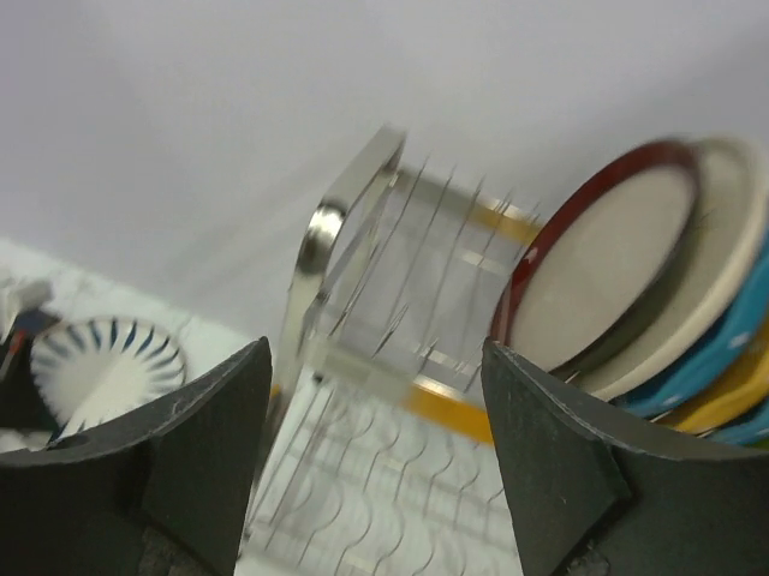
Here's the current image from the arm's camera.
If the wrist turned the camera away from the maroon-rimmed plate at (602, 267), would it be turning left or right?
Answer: left
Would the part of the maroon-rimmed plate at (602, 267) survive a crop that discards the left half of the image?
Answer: yes
